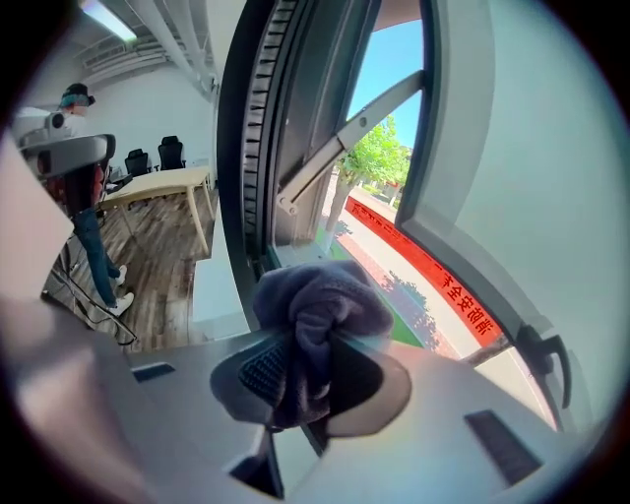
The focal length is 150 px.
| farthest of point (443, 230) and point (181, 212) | Point (181, 212). |
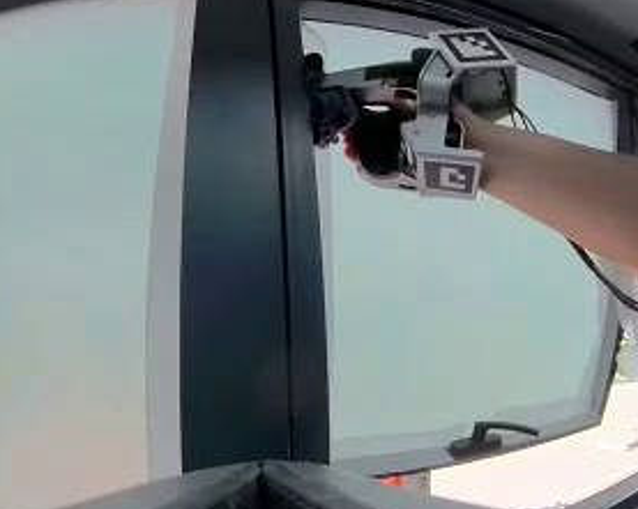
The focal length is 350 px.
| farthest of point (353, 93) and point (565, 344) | Point (565, 344). |
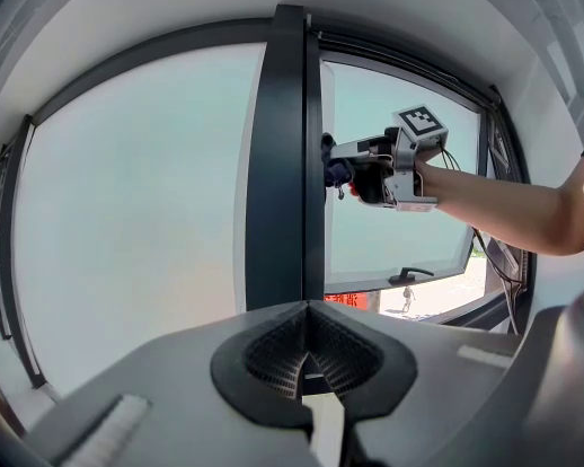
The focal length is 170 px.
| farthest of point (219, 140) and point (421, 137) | Point (219, 140). |
